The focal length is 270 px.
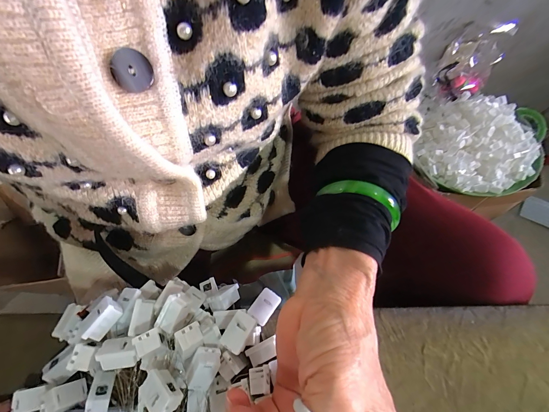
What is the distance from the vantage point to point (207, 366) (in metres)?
0.179

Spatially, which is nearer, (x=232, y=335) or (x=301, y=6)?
(x=301, y=6)

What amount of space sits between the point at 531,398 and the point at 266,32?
0.310 metres

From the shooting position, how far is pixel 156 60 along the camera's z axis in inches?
5.79

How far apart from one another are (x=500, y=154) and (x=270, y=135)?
0.765 m

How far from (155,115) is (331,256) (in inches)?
5.69

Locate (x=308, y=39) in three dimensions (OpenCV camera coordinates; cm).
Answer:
(2.3, -11.0, 17.6)

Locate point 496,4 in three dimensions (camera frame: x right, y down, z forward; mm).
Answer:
(579, -526, 693)

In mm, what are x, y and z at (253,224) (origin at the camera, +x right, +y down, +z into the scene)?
(-27, 23, 330)

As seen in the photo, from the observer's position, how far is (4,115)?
0.141 metres

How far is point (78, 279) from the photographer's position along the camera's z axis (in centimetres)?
34.0

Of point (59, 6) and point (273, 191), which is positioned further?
point (273, 191)

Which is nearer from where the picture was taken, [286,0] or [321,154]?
[286,0]

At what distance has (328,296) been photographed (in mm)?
160

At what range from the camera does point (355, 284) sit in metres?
0.166

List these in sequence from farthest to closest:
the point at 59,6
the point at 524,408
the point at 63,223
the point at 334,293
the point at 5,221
the point at 5,221 → the point at 63,223 → the point at 524,408 → the point at 334,293 → the point at 59,6

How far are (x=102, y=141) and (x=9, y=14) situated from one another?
0.051 metres

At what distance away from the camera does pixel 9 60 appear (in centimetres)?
10.0

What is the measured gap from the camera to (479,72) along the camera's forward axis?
30.20 inches

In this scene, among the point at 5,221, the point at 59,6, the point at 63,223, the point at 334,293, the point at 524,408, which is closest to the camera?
the point at 59,6

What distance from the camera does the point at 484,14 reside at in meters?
0.713

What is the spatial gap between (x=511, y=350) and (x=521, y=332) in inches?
0.71
